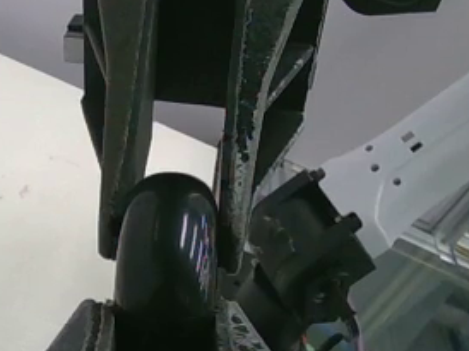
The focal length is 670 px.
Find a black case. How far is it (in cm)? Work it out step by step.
Pixel: (166, 279)
Edges: (115, 285), (216, 285)
Span in pixels = 216 - 115 = 101 px
Actual span ≈ 2.0 cm
Distance = focal length * actual span / span in pixels = 670 * 2.0 / 101 = 13.3 cm
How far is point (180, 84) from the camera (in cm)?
20.8
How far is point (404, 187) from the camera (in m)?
0.44
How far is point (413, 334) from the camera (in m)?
0.72
